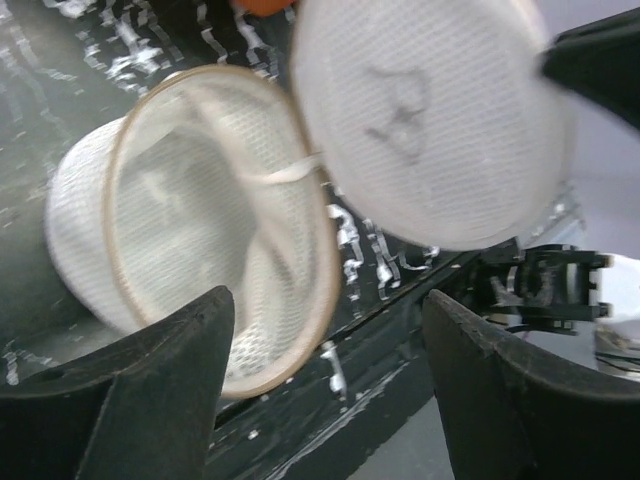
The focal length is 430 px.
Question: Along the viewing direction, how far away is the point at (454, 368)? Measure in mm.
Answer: 107mm

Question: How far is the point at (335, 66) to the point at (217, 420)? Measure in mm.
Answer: 279mm

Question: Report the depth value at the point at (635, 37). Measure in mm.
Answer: 128mm

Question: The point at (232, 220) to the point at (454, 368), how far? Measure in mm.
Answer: 276mm

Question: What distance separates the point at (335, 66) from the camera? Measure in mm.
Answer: 201mm

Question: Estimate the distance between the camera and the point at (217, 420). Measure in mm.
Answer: 343mm

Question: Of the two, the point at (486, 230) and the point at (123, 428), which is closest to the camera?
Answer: The point at (123, 428)

